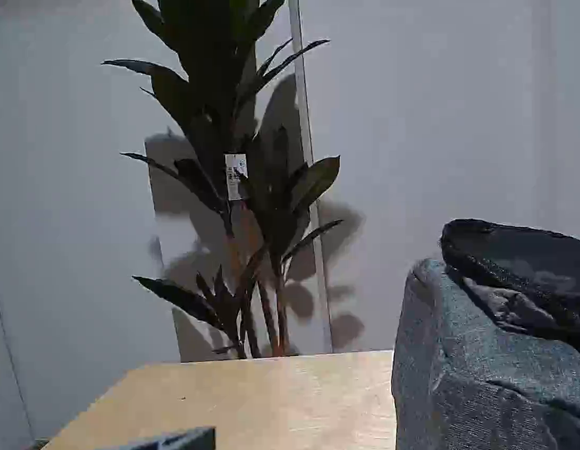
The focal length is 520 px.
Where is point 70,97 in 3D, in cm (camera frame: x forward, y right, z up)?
(188.8, -76.8, 44.5)

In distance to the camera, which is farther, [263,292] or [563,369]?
[263,292]

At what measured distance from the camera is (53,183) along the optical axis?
76.43 inches

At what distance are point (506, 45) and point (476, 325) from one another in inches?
66.04

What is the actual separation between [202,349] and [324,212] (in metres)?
0.63

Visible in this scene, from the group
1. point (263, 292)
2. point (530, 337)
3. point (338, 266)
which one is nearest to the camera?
point (530, 337)

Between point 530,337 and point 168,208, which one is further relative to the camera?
point 168,208

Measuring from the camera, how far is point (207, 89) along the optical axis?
1.40m

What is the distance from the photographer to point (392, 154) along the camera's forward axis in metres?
1.76

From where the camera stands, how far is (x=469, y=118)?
66.95 inches

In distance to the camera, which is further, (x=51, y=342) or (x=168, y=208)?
(x=51, y=342)

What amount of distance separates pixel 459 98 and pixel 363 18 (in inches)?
16.32

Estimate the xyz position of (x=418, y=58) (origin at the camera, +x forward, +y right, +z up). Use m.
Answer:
(1.708, 0.415, 0.566)

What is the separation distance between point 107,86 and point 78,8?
0.29 m

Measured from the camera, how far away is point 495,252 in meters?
0.29

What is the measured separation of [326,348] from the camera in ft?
5.58

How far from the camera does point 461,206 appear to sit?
1741mm

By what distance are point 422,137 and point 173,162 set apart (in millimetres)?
822

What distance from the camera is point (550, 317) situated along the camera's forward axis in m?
0.22

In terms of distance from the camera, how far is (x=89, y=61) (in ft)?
6.10

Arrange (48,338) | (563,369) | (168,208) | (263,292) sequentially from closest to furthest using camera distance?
(563,369) → (263,292) → (168,208) → (48,338)

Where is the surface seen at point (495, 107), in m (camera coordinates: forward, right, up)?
(1.682, 0.679, 0.414)

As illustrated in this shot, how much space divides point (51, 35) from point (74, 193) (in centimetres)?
55.2
